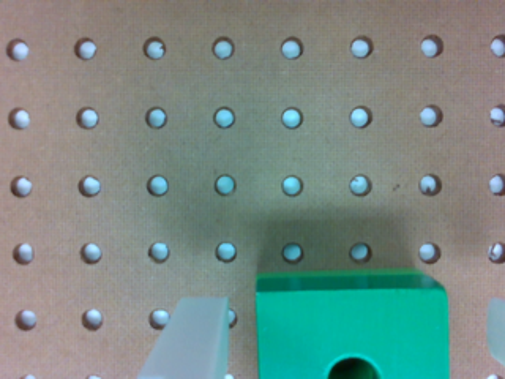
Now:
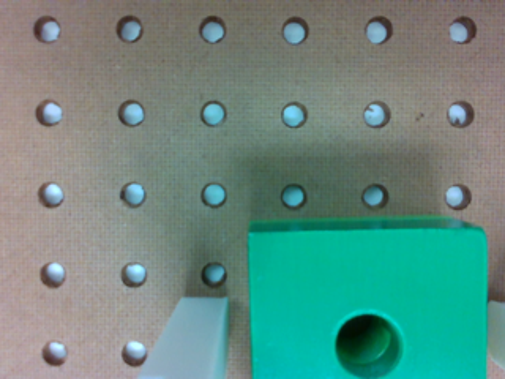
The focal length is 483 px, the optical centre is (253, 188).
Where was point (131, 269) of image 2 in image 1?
[157, 313]
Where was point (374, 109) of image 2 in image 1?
[359, 180]
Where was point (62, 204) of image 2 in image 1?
[100, 261]
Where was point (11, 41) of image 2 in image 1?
[58, 128]
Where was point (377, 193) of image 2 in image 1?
[363, 249]
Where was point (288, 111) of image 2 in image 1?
[287, 181]
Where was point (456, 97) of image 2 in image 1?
[426, 171]
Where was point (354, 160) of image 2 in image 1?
[342, 223]
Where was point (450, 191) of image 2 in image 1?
[423, 248]
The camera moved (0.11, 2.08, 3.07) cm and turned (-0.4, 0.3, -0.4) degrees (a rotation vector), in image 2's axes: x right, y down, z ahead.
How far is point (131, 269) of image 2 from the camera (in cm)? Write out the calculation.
Match in image 1: (157, 313)
Lens distortion: small
Corrected for the turn = (157, 313) rotated by (0.4, -0.3, 0.4) degrees = (154, 309)
Disparity in y = 309 - 269 = 40 px
Pixels from centre = 309 - 188 = 121 px
Depth = (focal length × move down - pixels from centre × move ahead) / disparity = (483 × 2.08 - 121 × 3.07) / 40 = (1004.64 - 371.47) / 40 = 633.17 / 40 = 15.8 cm
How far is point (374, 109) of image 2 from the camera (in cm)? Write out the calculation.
Match in image 1: (359, 180)
Lens distortion: small
Corrected for the turn = (359, 180) rotated by (0.4, -0.3, 0.4) degrees = (356, 177)
Disparity in y = 177 - 109 = 68 px
Pixels from centre = 177 - 188 = -11 px
Depth = (focal length × move down - pixels from centre × move ahead) / disparity = (483 × 2.08 - (-11) × 3.07) / 68 = (1004.64 - (-33.77)) / 68 = 1038.41 / 68 = 15.3 cm
